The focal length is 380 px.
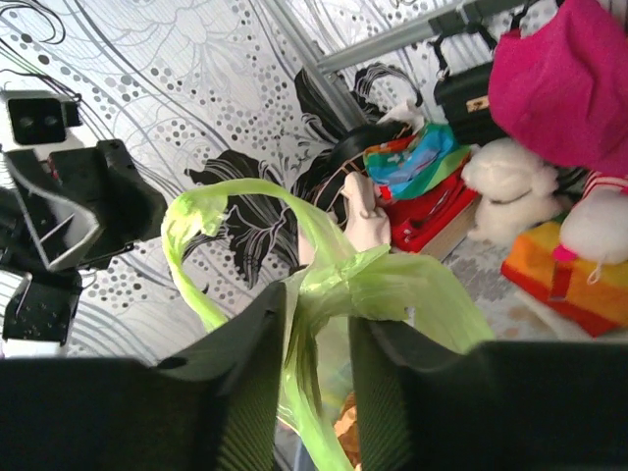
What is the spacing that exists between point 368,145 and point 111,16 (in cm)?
57.0

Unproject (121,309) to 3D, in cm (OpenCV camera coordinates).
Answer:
(-42.1, 14.9, 82.1)

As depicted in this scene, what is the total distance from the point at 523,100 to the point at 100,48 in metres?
0.73

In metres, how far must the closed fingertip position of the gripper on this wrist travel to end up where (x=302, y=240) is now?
0.83

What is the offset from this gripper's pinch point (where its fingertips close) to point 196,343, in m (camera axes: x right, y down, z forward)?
(-0.027, 0.005, -0.062)

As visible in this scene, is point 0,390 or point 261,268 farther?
point 261,268

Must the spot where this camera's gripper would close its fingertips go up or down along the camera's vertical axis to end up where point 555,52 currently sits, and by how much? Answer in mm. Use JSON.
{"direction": "up", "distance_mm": 231}

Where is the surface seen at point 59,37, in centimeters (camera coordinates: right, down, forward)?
(-46.1, -36.6, 67.7)

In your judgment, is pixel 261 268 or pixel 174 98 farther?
pixel 261 268

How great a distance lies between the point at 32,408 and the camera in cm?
3.1

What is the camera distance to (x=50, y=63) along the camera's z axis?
677mm

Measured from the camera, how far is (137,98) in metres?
0.76

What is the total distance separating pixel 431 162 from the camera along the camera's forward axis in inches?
31.99

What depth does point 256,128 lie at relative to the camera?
0.92 m

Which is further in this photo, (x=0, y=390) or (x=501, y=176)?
(x=501, y=176)

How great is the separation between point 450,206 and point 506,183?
0.420 feet

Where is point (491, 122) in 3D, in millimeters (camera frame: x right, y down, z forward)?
(298, -202, 643)

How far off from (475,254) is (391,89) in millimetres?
414

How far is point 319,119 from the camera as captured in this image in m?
1.01

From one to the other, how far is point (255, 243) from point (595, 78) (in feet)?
2.44

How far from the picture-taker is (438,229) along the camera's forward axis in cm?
74.5

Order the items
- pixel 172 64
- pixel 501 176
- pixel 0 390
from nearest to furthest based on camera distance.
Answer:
pixel 0 390 < pixel 501 176 < pixel 172 64

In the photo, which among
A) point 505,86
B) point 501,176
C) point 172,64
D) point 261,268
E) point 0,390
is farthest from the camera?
point 261,268

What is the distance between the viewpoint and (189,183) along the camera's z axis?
852 mm

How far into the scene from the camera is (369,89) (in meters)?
0.92

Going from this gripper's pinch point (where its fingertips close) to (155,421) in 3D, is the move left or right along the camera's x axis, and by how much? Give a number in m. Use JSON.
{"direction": "left", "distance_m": 0.016}

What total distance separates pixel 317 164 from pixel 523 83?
61.8 cm
